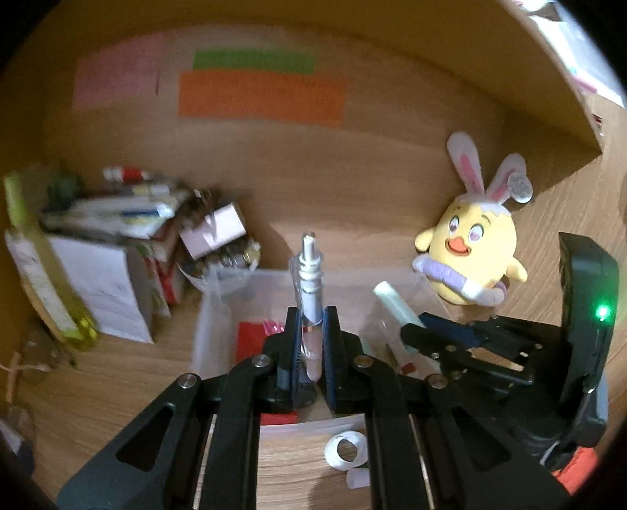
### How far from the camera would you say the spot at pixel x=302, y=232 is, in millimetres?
about 364 millimetres

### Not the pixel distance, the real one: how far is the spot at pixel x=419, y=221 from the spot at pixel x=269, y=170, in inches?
about 10.8 inches

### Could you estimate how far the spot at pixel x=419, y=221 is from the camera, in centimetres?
about 40.2 centimetres

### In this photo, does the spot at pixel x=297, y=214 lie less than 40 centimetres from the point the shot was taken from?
yes

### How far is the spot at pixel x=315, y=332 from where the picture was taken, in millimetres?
about 123 millimetres

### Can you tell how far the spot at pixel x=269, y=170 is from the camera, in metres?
about 0.296 metres

